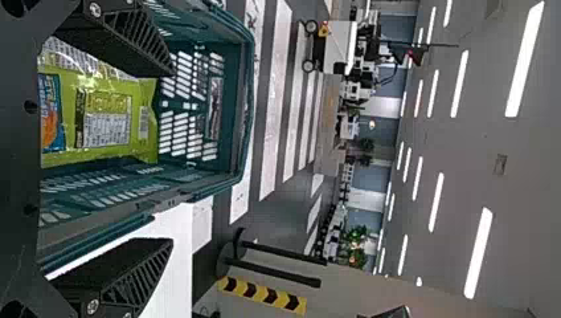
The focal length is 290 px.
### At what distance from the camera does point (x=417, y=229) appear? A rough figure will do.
7.1 m.

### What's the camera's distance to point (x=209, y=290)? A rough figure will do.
2.4 m.

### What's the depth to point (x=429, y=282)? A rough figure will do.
5.5 m.

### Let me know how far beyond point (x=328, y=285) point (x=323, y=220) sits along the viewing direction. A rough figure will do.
7.8 m.

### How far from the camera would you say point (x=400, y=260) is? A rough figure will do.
8.3 m.

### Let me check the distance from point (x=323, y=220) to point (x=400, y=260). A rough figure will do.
2.9 m.

